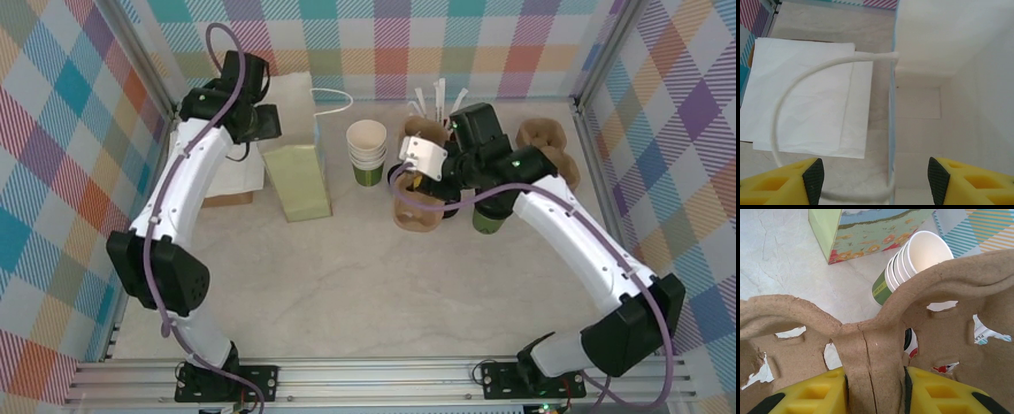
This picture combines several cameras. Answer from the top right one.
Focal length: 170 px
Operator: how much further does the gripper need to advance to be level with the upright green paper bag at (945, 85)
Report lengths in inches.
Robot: 9.8
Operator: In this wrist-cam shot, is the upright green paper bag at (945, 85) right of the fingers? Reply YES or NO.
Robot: YES
